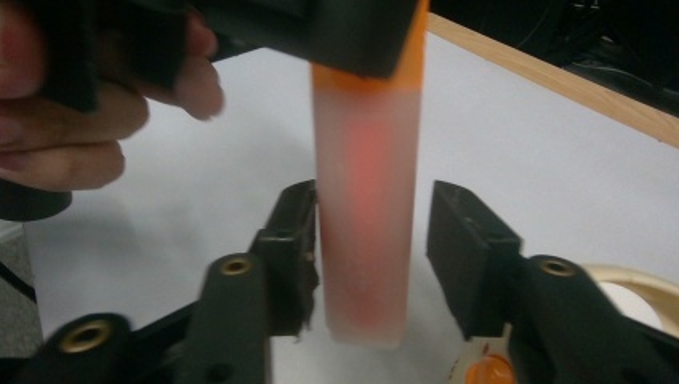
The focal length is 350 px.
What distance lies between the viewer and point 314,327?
0.214 meters

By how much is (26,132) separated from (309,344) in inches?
6.62

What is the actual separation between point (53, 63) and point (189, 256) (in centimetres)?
18.5

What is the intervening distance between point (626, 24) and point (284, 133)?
6.437 feet

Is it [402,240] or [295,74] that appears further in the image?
[295,74]

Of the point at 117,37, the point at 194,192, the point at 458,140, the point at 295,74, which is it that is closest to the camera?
the point at 117,37

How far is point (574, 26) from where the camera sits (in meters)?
1.484

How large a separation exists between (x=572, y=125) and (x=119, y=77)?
387mm

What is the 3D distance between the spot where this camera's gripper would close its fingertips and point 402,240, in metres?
0.031

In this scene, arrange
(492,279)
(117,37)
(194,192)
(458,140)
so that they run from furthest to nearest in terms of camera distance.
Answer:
(458,140)
(194,192)
(117,37)
(492,279)

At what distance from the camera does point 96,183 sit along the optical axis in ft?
0.412

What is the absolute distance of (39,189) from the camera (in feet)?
0.427

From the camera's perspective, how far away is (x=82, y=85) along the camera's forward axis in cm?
8.4

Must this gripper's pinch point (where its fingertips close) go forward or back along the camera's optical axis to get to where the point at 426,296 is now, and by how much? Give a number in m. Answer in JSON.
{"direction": "forward", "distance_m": 0.115}

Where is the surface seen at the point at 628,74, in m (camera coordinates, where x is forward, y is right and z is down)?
(1.587, 1.330, -0.539)

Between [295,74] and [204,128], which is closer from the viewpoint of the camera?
[204,128]

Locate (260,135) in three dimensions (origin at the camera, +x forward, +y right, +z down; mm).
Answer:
(336, -76, -54)

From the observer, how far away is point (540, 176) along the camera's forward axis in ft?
0.987

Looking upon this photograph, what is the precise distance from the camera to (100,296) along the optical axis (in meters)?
0.225

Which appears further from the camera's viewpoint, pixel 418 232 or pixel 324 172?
pixel 418 232

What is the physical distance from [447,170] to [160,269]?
23.9 cm

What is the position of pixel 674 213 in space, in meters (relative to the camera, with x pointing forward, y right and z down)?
(0.274, 0.265, 0.017)

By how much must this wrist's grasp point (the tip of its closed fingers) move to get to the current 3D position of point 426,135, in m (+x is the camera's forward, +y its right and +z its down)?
(0.225, 0.076, -0.061)

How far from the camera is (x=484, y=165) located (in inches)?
12.19

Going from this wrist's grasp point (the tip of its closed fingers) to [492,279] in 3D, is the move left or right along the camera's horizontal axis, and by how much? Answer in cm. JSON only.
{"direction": "right", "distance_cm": 2.2}

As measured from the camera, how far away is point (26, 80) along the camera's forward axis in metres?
0.081

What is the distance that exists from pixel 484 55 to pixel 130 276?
19.29 inches
